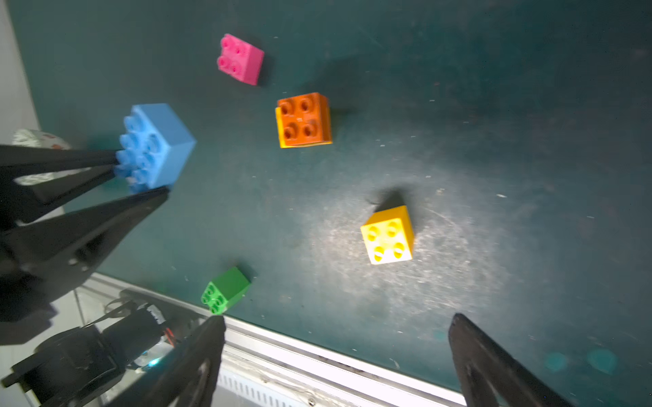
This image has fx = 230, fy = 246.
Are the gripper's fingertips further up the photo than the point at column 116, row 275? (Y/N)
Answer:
N
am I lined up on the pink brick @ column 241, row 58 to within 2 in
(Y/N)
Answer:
N
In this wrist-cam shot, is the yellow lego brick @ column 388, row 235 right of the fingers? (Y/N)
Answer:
Y
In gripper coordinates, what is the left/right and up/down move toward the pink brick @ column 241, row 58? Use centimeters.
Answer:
8.9 cm to the left; 10.4 cm up
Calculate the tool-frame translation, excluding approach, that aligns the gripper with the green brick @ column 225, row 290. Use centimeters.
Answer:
13.1 cm to the left; 13.0 cm down
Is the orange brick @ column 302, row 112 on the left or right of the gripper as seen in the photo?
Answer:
Left
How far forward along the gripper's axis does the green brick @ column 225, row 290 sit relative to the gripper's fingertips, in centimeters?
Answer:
Approx. 14.0 cm
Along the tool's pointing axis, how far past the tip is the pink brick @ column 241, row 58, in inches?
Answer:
Approx. 7.5 in
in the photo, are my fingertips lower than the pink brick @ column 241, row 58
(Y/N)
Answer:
Y
